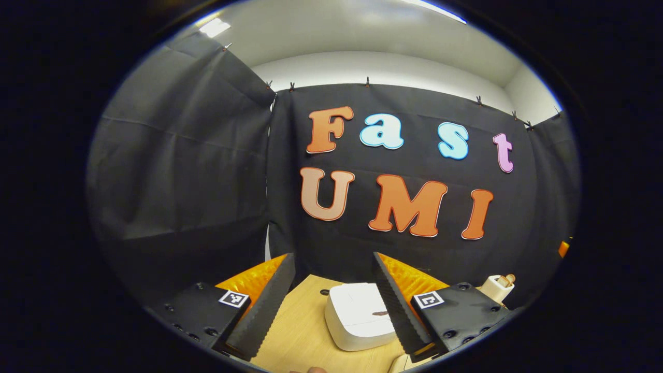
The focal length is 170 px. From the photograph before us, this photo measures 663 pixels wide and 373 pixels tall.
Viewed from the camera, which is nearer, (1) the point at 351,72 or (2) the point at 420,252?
(2) the point at 420,252

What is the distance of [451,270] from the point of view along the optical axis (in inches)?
24.71

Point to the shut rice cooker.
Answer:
[359,315]

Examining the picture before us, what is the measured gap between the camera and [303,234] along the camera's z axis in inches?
39.61

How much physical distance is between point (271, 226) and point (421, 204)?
92.5cm

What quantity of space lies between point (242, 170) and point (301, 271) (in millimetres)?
873

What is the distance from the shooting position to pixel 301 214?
39.65 inches

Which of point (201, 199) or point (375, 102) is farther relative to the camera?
point (375, 102)

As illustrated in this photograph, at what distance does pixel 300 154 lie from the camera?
99.3 centimetres

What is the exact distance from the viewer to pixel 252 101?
2.734ft

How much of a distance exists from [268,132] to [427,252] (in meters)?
1.278

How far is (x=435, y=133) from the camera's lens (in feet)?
2.291

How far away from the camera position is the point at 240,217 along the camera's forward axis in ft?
2.541

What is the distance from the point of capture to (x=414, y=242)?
722 mm

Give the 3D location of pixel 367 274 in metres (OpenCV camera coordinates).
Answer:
(0.207, 0.551, 0.802)

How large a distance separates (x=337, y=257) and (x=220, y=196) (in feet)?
2.402

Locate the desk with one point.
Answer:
(300,336)

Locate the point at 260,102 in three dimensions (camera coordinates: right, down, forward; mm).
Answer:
(-473, -663, 908)
